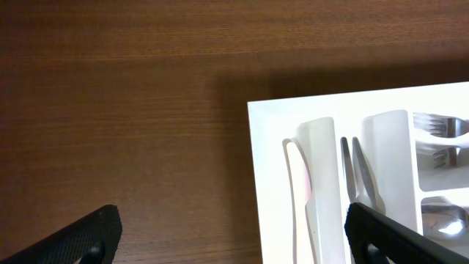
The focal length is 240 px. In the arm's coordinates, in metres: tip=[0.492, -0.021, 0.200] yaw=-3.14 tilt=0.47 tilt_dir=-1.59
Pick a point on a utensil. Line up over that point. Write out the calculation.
Utensil: pixel (445, 217)
Going straight down, the gripper lands at: (232, 162)
Error right in the picture: about 0.266 m
Error up in the picture: about -0.064 m
Picture right, in the arm's axes = (cos(yaw), sin(yaw)) = (cos(-3.14), sin(-3.14)) = (-1.000, -0.002)
Picture up, in the arm's axes = (-sin(yaw), cos(yaw)) = (0.002, -1.000)
Move = error right * picture right + error up * picture up = 0.266 * (-1.000, -0.002) + (-0.064) * (0.002, -1.000) = (-0.266, 0.063) m
Target = tip + move = (0.492, -0.021) + (-0.266, 0.063) = (0.226, 0.042) m
Length of the move = sqrt((-0.266)^2 + 0.063^2) = 0.273 m
Already lined up (within 0.02 m)? 0.273 >= 0.02, so no
